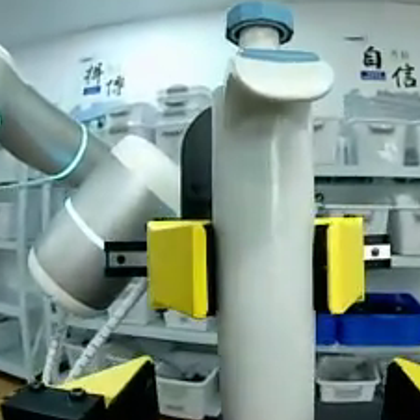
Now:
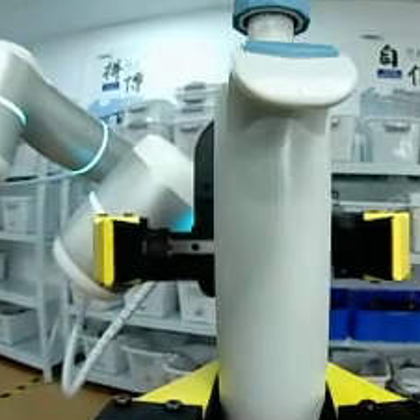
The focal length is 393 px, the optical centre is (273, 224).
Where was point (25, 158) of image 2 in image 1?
[4, 163]
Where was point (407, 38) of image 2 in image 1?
[391, 39]
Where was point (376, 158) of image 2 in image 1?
[361, 161]
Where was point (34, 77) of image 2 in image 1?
[10, 75]
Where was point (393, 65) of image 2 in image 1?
[376, 67]
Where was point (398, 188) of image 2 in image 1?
[384, 190]
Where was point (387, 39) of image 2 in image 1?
[371, 41]
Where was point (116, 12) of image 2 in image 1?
[97, 15]
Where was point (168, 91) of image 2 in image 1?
[149, 95]
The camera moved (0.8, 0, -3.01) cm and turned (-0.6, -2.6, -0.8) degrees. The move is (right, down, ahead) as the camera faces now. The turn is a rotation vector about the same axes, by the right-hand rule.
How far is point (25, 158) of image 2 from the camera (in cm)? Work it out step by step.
In image 1: (4, 163)
Lens distortion: too large to triangulate
Depth by eye ≈ 229.9 cm
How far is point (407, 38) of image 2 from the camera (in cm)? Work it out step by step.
In image 1: (391, 39)
Lens distortion: too large to triangulate
Depth by eye ≈ 228.0 cm
